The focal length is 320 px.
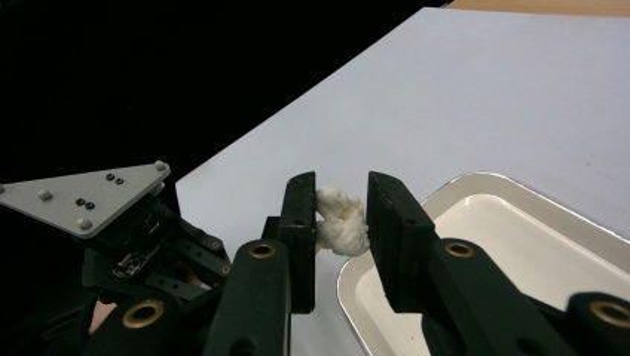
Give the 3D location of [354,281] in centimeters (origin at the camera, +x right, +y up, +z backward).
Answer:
(3.0, -7.8, -24.3)

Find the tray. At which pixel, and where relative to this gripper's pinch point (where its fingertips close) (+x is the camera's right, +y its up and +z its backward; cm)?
(520, 245), offset (12.5, -3.8, -9.6)

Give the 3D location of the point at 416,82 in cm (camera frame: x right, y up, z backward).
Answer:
(12.7, 11.8, -39.9)

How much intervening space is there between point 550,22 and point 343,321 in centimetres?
38.7

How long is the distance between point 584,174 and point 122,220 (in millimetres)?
303

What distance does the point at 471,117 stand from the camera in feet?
1.026

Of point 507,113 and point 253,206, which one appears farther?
point 253,206

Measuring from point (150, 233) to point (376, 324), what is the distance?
0.162m

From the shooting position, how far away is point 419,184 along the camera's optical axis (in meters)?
0.286

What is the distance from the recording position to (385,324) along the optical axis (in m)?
0.215

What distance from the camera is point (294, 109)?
0.508 m

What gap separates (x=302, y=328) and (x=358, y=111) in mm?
271

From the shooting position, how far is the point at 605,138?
23.3 cm

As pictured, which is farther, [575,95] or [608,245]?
[575,95]

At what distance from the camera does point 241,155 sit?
1.594 feet

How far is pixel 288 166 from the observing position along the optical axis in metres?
0.403

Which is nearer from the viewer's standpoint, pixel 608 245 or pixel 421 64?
pixel 608 245

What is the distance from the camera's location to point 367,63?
0.500m

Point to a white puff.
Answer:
(342,223)
